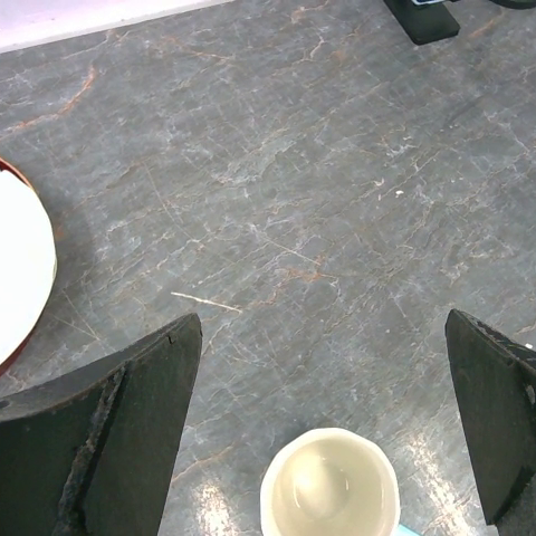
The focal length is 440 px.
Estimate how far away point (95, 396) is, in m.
0.085
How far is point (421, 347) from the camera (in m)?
0.409
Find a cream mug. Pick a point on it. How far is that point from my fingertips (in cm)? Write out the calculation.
Where the fingertips would meet: pixel (324, 324), depth ≈ 14.9 cm
Cream mug: pixel (328, 485), depth ≈ 34.8 cm
Ahead = object depth − fingertip depth = 34.8 − 14.9 = 19.9 cm
Right of the fingertips ≈ 0.1 cm
Down from the fingertips ≈ 15.4 cm
Straight-line distance = √(ahead² + right² + down²) = √(19.9² + 0.1² + 15.4²) = 25.2 cm
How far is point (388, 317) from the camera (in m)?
0.418
